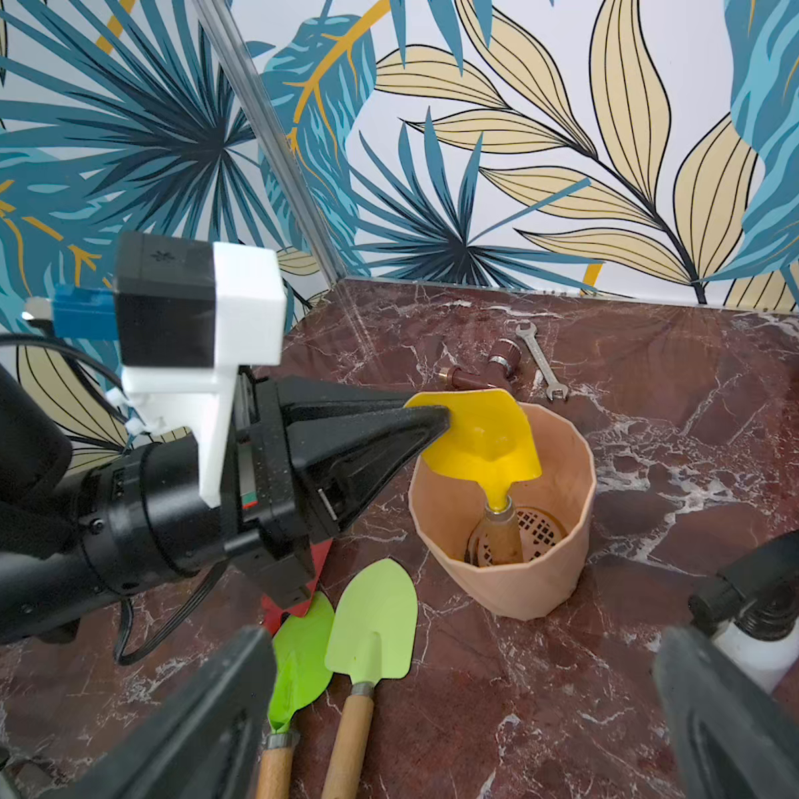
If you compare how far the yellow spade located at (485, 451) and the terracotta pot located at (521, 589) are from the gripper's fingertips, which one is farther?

the terracotta pot

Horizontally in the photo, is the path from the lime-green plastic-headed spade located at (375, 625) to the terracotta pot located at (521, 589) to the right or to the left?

right

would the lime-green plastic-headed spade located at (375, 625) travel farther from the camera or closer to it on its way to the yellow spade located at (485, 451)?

closer

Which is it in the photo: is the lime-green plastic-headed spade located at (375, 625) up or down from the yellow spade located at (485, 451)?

down

